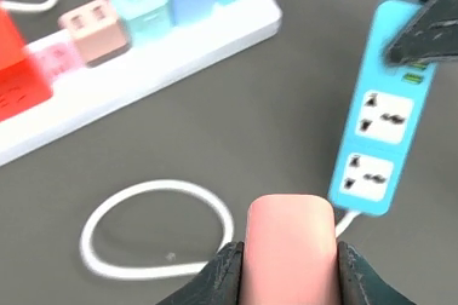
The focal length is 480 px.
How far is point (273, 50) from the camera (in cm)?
46.0
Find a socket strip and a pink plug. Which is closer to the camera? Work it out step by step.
Socket strip: at (390, 93), depth ~ 33.4 cm
Pink plug: at (290, 289), depth ~ 11.7 cm
Compare the depths: 11.7 < 33.4
Closer to the camera: pink plug
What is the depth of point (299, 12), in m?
0.476
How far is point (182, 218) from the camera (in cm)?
40.4
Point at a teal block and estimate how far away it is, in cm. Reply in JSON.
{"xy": [142, 5], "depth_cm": 37.4}
